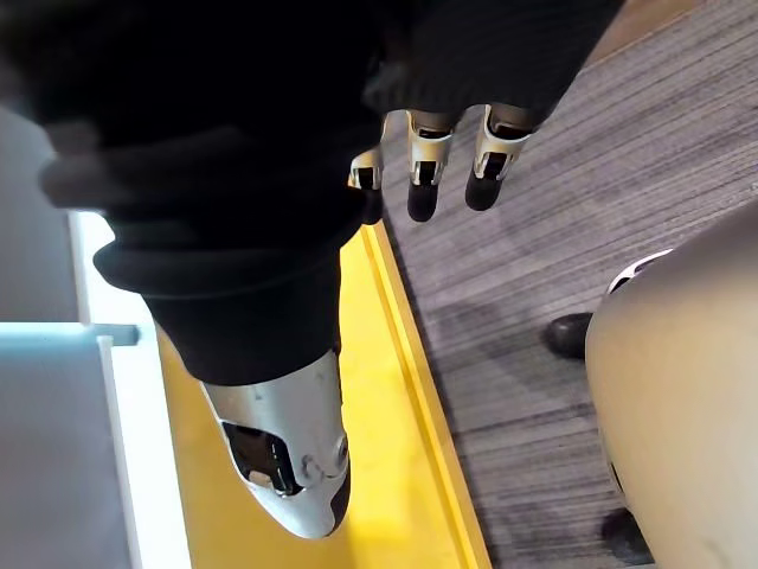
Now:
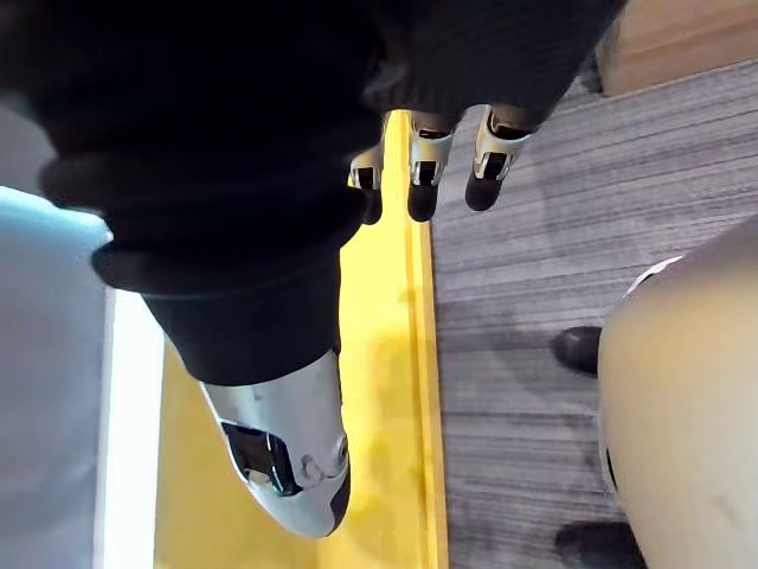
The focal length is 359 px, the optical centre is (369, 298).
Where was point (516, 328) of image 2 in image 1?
[505, 332]
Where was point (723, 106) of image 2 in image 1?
[635, 78]
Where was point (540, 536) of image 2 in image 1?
[586, 534]
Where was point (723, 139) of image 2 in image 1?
[644, 109]
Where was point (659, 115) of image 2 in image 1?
[579, 103]
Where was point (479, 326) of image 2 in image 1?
[469, 339]
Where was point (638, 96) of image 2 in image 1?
hidden
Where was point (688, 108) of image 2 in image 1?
[604, 89]
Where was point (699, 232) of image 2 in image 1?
[648, 200]
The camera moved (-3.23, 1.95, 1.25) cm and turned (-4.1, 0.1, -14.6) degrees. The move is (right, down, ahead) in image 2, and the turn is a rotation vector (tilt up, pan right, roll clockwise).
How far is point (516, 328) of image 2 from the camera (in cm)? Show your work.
Same point in image 1: (505, 332)
Lens distortion: small
Without the rotation = (505, 332) rotated by (4.1, -0.1, 14.6) degrees = (494, 339)
Disparity in x = 494 - 516 = -22 px
Pixels from centre = 494 - 369 = 125 px
Depth = (focal length × move right - pixels from centre × move ahead) / disparity = (359 × (-3.23) - 125 × 1.25) / (-22) = (-1159.57 - 156.25) / (-22) = -1315.82 / (-22) = 59.8 cm
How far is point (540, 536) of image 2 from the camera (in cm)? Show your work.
Same point in image 1: (586, 534)
Lens distortion: small
Without the rotation = (586, 534) rotated by (4.1, -0.1, 14.6) degrees = (515, 543)
Disparity in x = 515 - 540 = -25 px
Pixels from centre = 515 - 369 = 146 px
Depth = (focal length × move right - pixels from centre × move ahead) / disparity = (359 × (-3.23) - 146 × 1.25) / (-25) = (-1159.57 - 182.5) / (-25) = -1342.07 / (-25) = 53.7 cm
